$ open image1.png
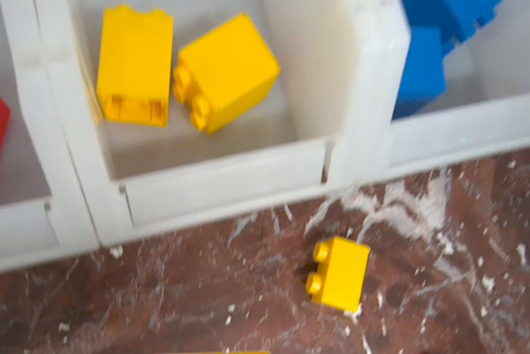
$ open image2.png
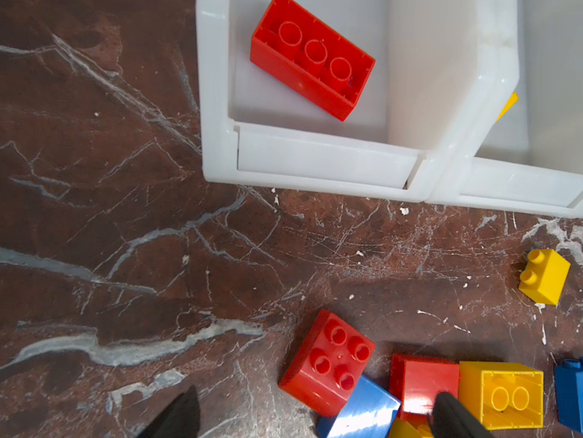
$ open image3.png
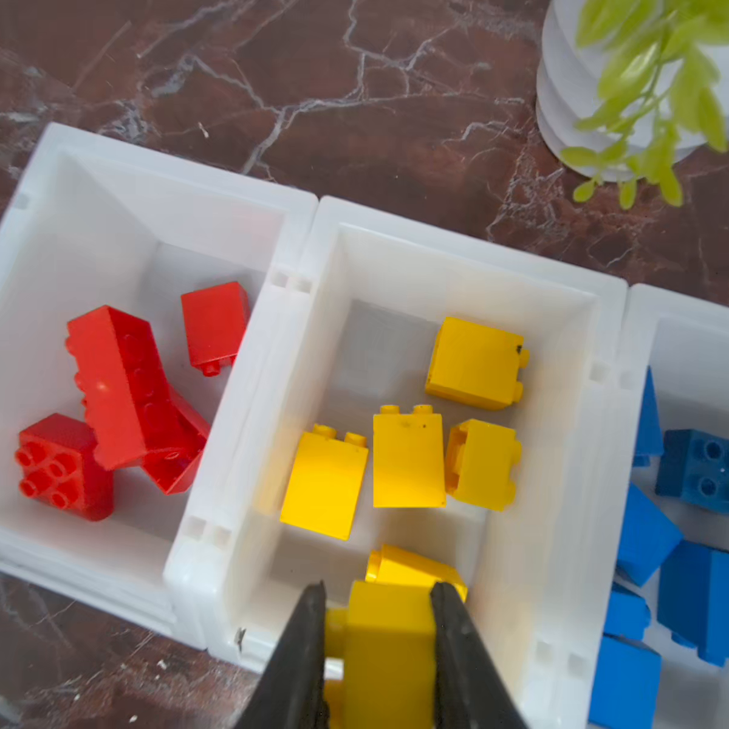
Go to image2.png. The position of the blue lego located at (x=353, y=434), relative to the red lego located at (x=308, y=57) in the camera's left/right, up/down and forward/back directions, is 25 millimeters right, 198 millimeters down and 4 millimeters back.
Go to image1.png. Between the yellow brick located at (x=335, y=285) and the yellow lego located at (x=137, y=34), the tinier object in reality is the yellow brick.
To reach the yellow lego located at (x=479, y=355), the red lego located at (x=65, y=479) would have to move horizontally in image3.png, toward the right.
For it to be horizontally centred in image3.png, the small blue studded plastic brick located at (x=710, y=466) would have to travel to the left.
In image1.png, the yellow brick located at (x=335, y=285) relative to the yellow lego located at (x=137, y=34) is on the right.
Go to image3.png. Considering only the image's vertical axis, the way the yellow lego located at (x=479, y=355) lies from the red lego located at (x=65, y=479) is up.
